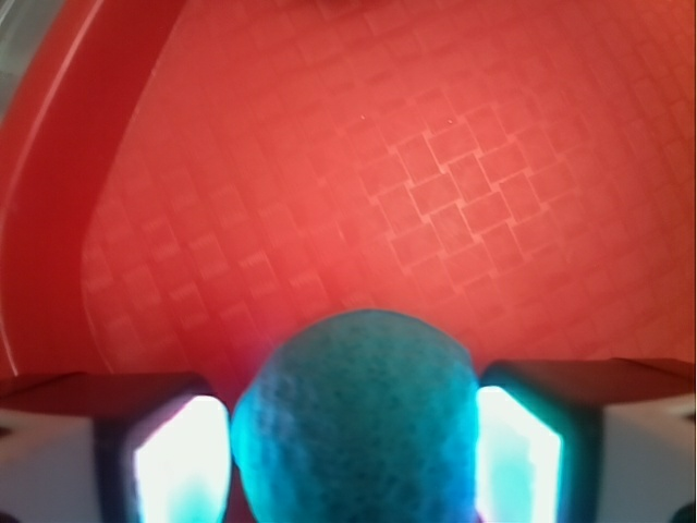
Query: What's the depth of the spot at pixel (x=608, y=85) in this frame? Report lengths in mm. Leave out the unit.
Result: 98
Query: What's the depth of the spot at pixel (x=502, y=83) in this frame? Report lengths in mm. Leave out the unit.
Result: 99
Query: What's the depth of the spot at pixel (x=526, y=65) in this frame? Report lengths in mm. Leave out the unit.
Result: 99
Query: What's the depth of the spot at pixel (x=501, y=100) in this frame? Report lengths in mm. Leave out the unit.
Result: 99
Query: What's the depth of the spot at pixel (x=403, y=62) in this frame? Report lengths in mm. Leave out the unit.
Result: 100
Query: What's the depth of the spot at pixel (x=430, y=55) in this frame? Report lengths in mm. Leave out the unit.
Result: 100
